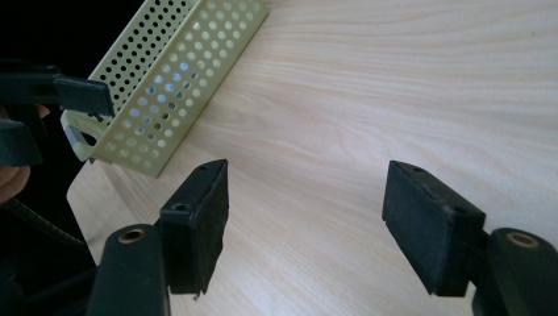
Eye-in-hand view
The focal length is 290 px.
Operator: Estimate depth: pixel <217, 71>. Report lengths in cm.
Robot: About 36.1cm.
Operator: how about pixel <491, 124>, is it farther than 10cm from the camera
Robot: Yes
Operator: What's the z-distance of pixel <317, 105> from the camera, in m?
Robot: Pixel <317, 105> sits about 0.257m away.
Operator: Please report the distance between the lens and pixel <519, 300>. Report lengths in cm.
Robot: Approximately 4.9cm.
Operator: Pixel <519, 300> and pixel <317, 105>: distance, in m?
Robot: Roughly 0.220m in a straight line.
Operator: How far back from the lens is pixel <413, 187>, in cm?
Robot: Estimated at 8.2cm.
